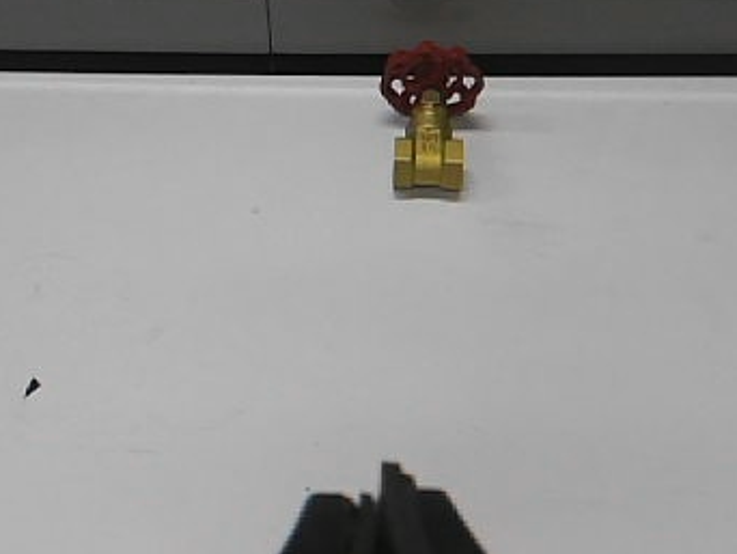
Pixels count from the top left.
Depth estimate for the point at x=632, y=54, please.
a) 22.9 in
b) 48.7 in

a) 22.9 in

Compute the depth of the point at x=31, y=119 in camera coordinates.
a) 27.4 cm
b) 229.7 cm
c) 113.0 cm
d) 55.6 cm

d) 55.6 cm

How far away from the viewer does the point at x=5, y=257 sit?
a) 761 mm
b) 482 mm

b) 482 mm

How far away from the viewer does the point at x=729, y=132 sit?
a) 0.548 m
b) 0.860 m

a) 0.548 m

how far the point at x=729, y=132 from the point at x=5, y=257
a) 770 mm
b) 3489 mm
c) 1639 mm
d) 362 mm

d) 362 mm

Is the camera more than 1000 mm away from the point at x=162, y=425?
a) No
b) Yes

a) No

